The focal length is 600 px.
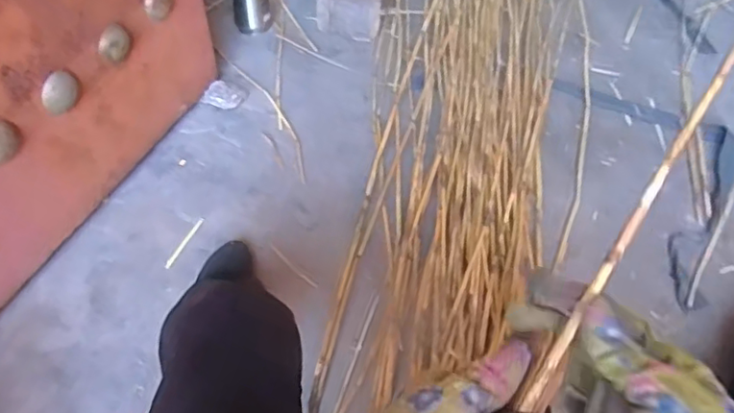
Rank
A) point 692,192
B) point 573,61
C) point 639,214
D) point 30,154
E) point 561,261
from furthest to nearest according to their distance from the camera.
point 573,61
point 692,192
point 561,261
point 30,154
point 639,214

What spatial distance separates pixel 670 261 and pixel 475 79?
1.487 ft

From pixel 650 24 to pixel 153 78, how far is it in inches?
41.50

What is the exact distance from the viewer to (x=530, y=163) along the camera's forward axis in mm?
1078

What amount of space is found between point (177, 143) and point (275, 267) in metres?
0.341

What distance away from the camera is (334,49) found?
128.1 cm

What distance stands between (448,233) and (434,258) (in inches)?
2.07

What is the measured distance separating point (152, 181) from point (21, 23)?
399 millimetres

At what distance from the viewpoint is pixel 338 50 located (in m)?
1.278

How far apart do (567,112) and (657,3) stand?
0.448 metres

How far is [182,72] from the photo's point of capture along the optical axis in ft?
3.450

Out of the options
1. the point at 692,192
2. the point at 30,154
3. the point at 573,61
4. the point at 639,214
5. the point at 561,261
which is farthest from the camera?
the point at 573,61

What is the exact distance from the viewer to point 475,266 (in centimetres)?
93.3

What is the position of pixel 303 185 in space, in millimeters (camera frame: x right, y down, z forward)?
(-115, -37, 1043)

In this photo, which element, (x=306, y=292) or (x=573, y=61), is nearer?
(x=306, y=292)

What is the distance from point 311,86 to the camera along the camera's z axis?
1210 mm

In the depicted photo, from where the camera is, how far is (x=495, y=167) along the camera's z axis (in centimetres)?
105.4

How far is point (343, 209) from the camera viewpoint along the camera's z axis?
1005 millimetres

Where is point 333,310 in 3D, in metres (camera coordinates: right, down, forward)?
(-0.053, 0.157, 0.907)

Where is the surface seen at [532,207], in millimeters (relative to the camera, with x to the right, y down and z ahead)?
(266, 1, 1025)

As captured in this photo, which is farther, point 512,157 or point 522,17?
point 522,17

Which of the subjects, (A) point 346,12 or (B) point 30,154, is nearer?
(B) point 30,154

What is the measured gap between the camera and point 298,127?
113.7cm
